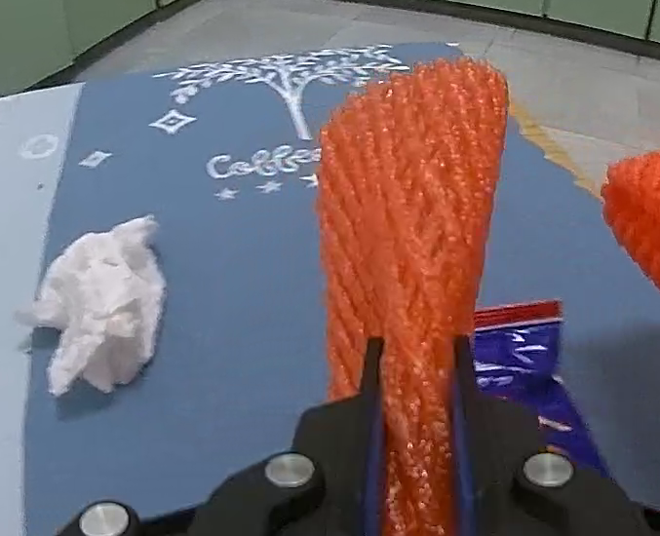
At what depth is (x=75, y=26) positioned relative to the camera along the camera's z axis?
1624mm

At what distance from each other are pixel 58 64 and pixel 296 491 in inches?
72.90

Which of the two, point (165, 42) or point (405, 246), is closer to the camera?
point (405, 246)

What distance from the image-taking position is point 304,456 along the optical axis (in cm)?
8.4

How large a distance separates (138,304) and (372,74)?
0.29m

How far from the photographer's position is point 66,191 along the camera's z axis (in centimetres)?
35.8

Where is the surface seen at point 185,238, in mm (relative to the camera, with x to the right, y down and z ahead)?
(-79, -15, 322)

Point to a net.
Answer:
(409, 227)

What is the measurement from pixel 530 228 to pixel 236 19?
1.94 m

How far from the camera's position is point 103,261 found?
0.942 feet

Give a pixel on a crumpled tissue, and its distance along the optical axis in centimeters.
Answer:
[102, 305], 24.4 centimeters

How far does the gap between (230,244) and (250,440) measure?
120 mm

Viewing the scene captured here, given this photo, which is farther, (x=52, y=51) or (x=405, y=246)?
(x=52, y=51)

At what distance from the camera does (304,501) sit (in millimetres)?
77

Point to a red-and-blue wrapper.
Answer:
(531, 363)

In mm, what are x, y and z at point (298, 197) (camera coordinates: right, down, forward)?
(-18, -40, 344)

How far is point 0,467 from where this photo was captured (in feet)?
0.71

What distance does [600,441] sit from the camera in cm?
21.7

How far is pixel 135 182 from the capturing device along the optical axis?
0.36 meters

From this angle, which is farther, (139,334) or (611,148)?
(611,148)
